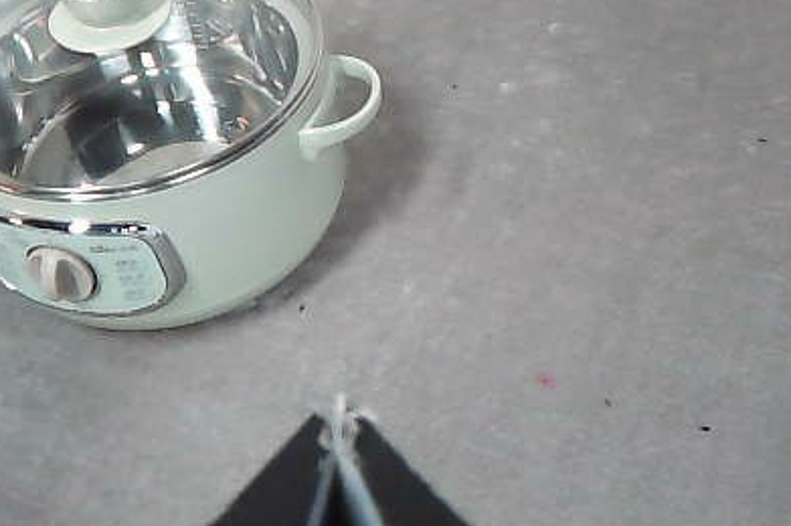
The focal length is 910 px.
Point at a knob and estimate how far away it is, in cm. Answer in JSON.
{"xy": [67, 280], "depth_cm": 49.7}
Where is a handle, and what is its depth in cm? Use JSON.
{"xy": [314, 138], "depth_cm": 51.0}
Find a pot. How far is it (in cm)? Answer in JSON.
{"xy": [138, 124], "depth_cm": 63.3}
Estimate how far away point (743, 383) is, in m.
0.517
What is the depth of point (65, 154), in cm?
61.1
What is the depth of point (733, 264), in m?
0.569
